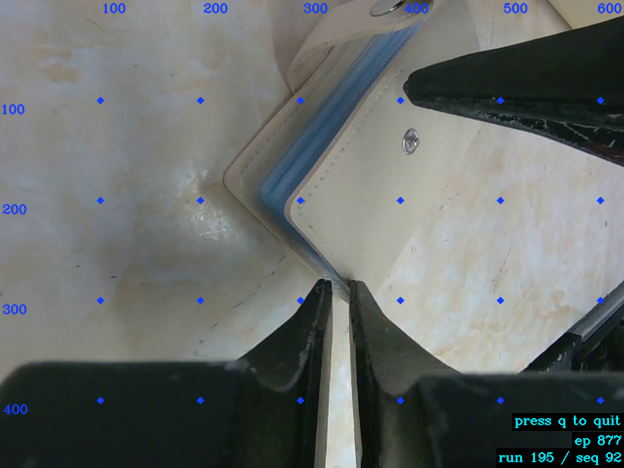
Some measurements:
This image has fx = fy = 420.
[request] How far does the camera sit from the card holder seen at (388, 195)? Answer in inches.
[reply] 5.8 inches, roughly.
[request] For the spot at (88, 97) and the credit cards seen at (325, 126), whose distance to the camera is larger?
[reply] The credit cards seen at (325, 126) sits farther back.
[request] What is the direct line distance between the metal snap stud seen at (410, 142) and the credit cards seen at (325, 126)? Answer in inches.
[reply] Somewhere around 1.3 inches.
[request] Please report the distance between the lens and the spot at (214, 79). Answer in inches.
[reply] About 5.1 inches from the camera.
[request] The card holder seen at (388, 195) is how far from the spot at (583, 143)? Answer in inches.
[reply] Around 2.4 inches.
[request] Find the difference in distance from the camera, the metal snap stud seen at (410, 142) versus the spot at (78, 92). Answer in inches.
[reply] Close to 1.5 inches.
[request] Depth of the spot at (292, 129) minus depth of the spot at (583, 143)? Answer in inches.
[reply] The spot at (292, 129) is 1.4 inches farther back.
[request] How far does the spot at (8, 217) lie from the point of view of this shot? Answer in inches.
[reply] About 4.2 inches from the camera.
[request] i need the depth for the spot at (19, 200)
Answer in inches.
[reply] That's 4.2 inches.
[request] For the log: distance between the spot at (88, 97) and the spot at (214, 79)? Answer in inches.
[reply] I'd say 1.4 inches.
